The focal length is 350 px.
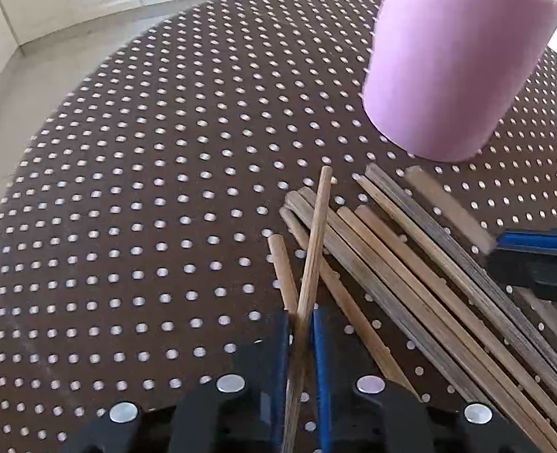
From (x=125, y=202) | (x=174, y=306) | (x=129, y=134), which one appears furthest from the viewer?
(x=129, y=134)

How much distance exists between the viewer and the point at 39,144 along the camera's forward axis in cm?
18.1

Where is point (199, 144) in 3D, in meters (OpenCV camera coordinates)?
(-0.041, -0.043, 0.176)

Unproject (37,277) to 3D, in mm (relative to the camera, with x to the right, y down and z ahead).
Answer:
(-120, 24, 141)

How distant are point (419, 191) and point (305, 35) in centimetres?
14.3

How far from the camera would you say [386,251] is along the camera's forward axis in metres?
0.143

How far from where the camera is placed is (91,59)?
1.282 meters

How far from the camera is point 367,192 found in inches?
6.30

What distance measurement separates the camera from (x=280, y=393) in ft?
0.252

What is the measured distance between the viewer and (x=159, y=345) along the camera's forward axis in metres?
0.129

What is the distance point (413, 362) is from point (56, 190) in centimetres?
19.7

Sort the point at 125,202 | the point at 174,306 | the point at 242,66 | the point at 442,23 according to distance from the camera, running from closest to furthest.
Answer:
the point at 442,23, the point at 174,306, the point at 125,202, the point at 242,66

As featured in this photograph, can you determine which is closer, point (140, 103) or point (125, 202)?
point (125, 202)

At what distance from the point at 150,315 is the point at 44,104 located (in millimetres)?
1495

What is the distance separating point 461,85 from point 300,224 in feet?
0.306

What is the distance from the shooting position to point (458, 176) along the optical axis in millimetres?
166

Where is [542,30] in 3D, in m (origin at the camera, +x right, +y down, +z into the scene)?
(0.099, -0.076, 0.088)

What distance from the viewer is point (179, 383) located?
12.2cm

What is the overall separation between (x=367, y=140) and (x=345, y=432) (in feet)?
0.485

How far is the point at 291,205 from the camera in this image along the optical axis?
15.5cm

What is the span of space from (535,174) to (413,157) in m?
0.085

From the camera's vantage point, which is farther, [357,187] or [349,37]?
[349,37]

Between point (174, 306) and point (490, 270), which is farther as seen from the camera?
point (174, 306)
